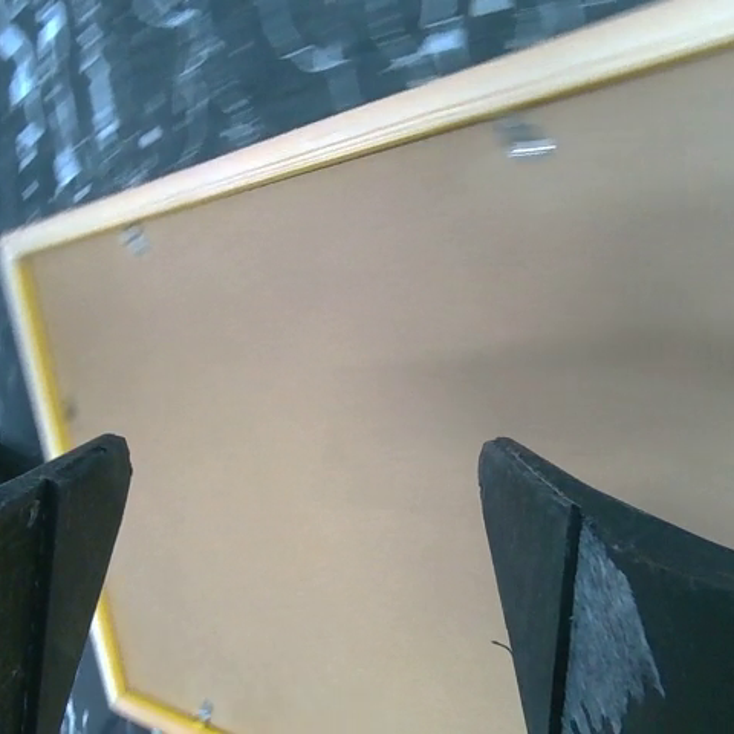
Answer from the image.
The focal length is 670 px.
For the fingers to line up with the backing board @ (450, 335), the hand should shift 54 millimeters to the right.
The forward offset of the backing board @ (450, 335) from the gripper's fingertips along the gripper's axis is 94 millimeters.
